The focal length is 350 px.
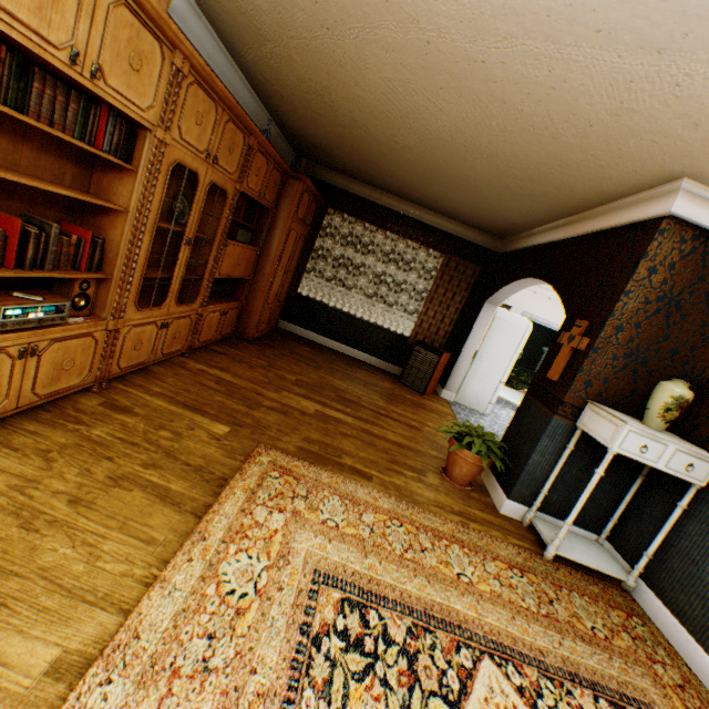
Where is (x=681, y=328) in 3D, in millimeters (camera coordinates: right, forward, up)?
(2837, 3072, 226)

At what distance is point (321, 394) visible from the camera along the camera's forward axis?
15.4 feet

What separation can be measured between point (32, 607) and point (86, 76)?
2.45m

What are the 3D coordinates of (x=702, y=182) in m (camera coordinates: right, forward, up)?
(2.61, 2.66, 1.29)

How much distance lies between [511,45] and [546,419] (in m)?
2.91

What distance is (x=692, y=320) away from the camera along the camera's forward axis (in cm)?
305

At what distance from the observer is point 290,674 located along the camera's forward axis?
1.46 meters

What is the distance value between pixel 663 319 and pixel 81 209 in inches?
185

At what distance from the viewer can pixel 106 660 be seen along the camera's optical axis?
4.19ft

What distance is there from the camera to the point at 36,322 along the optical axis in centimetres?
210

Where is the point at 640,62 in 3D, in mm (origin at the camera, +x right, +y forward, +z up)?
(1524, 1887, 1554)

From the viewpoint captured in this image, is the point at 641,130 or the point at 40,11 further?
the point at 641,130

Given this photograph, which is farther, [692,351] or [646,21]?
[692,351]

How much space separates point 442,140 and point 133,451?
3951mm

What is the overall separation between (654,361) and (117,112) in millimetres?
4481

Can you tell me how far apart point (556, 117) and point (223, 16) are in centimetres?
289

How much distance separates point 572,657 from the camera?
210 cm

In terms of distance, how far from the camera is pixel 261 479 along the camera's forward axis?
2.57 m

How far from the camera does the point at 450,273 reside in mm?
6918

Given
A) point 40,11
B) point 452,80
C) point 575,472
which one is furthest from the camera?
point 575,472

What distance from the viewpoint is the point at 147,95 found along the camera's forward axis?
2234 mm

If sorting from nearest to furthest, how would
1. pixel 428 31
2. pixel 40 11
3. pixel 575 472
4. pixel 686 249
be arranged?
pixel 40 11 < pixel 428 31 < pixel 686 249 < pixel 575 472

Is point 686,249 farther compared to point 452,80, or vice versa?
point 686,249
